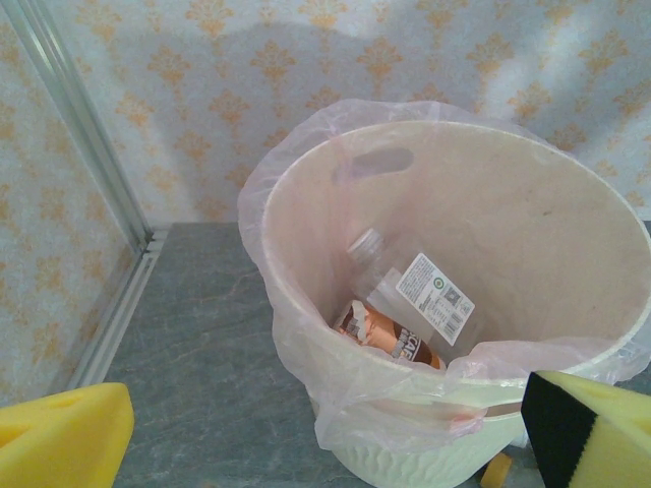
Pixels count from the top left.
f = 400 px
Would moving the gripper 18 cm in its pointing direction leave it still before the white barcode label at (423, 284)? (Y/N)
Y

Test item: indicate whether the white barcode label at (423, 284) is located left or right of the gripper.
right

My fingers vs the orange-brown bottle: how far apart, left to right, in centimeters? Positive means right.
3.2

How far forward of the tool tip is the orange-brown bottle, along the tool axis, in centimeters?
23.6

